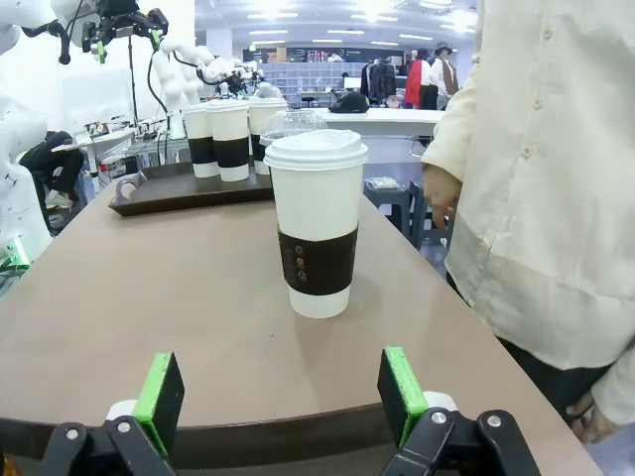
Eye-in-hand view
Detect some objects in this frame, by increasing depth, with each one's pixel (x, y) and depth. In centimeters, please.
white paper cup: [317, 176]; 27.1 cm
white paper cup: [228, 117]; 68.4 cm
white paper cup: [261, 110]; 71.3 cm
white paper cup: [198, 126]; 71.8 cm
dark brown tray: [167, 187]; 74.3 cm
white counter: [376, 121]; 186.5 cm
black cap: [351, 102]; 200.3 cm
blue-gray stool: [400, 197]; 223.1 cm
blue-gray stool: [422, 212]; 228.0 cm

